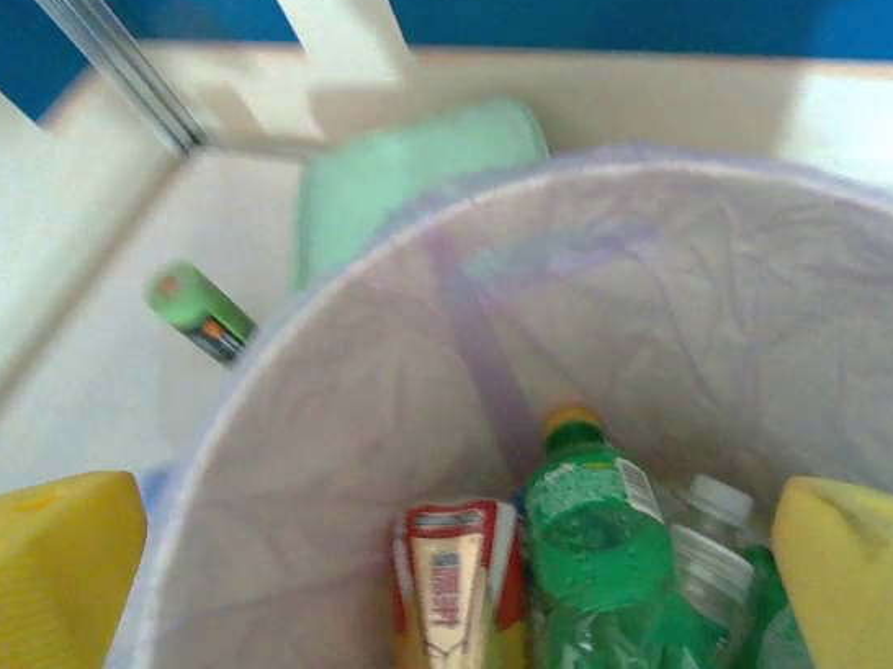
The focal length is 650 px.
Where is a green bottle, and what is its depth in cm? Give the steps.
Pixel: (602, 550)
Endpoints: (531, 544), (666, 530)
Size in the image = √((666 − 531)² + (544 − 530)²) = 136 px
True size ≈ 5.7 cm
Distance = focal length × true size ÷ size in the image = 650 × 5.7 ÷ 136 = 27.2 cm
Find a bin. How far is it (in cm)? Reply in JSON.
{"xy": [761, 321], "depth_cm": 25.2}
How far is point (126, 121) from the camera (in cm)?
79.9
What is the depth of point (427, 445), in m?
0.308
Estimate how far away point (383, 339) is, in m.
0.253
